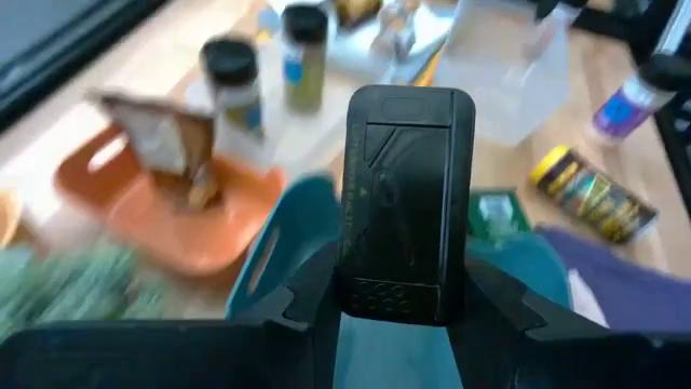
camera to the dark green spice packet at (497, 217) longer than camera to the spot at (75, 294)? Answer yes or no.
yes
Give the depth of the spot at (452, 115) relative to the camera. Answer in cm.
8.1 cm
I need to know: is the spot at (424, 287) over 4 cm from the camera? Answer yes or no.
yes
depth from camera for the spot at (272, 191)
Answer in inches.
11.8 in
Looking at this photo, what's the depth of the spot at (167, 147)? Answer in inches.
10.3 in
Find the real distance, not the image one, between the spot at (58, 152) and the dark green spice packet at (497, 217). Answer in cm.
41.5 cm
